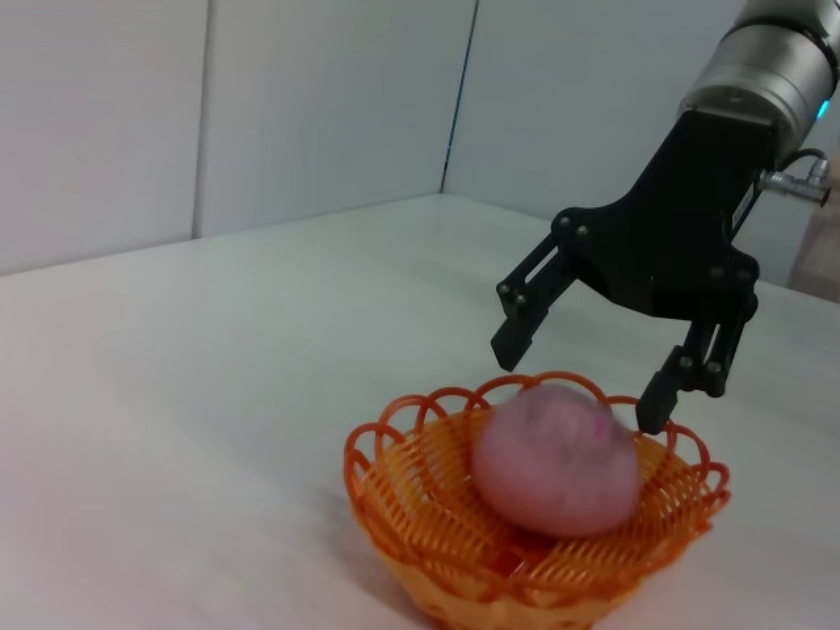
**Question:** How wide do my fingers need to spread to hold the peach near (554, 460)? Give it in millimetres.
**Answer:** 60 millimetres

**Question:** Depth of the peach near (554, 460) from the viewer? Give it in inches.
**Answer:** 10.9 inches

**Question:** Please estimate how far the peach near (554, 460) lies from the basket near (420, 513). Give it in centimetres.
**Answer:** 5.1 centimetres

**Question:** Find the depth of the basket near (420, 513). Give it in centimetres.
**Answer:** 28.6 centimetres

